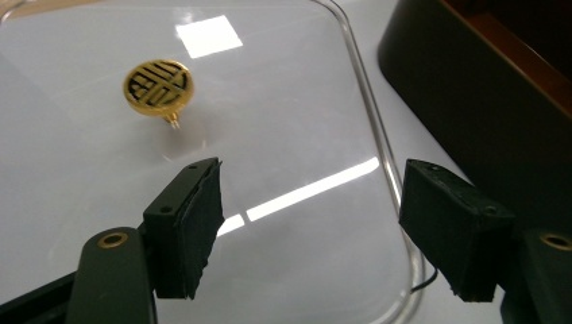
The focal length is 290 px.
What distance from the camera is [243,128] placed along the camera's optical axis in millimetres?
181

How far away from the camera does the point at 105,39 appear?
0.674ft

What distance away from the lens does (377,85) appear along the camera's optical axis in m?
0.20

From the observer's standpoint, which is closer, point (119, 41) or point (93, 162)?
point (93, 162)

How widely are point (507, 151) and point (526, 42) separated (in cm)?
14.2

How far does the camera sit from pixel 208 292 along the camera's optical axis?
0.456 feet

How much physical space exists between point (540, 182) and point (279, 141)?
13.4 centimetres

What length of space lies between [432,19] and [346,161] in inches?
3.54

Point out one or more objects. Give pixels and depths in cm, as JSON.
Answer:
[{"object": "gold knob", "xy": [158, 84], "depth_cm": 14.5}]

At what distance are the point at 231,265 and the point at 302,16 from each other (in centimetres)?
19.2

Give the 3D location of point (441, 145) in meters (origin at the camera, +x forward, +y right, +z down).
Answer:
(0.184, 0.098, -0.011)

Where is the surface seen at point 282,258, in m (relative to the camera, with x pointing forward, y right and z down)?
(0.149, -0.002, 0.049)

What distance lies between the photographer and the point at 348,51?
0.716 ft

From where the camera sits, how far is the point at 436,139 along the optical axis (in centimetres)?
18.7

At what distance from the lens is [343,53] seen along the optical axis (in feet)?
0.71

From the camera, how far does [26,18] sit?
0.685ft

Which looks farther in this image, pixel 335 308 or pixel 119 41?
pixel 119 41

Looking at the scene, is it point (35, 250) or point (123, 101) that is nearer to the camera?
point (35, 250)
